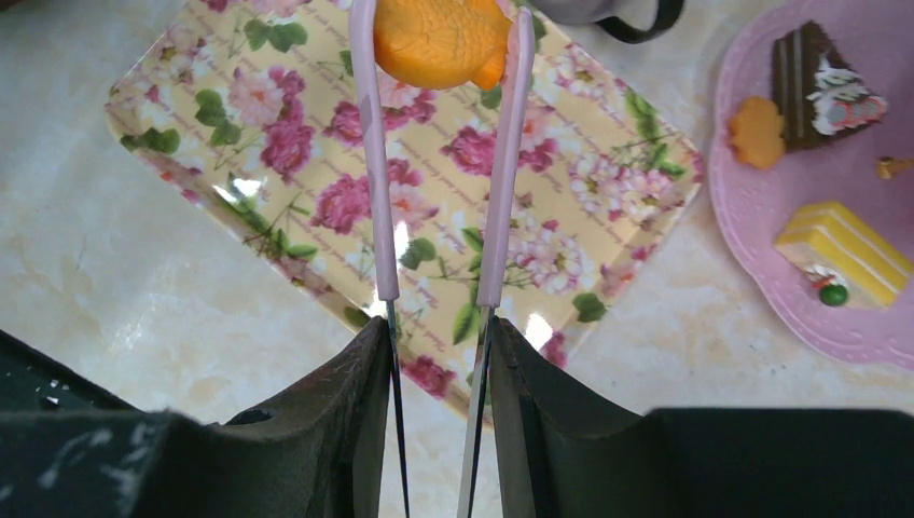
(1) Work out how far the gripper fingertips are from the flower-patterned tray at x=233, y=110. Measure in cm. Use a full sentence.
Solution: From the fingertips, the distance to the flower-patterned tray at x=233, y=110 comes to 20.7 centimetres.
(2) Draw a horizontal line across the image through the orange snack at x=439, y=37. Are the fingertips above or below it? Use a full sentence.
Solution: In the image, the fingertips are below the orange snack at x=439, y=37.
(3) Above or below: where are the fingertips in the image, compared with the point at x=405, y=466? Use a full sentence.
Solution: The fingertips appear above the point at x=405, y=466 in the image.
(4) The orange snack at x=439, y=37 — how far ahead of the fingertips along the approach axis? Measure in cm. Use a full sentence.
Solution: The along-axis distance from the fingertips to the orange snack at x=439, y=37 works out to 5.3 centimetres.
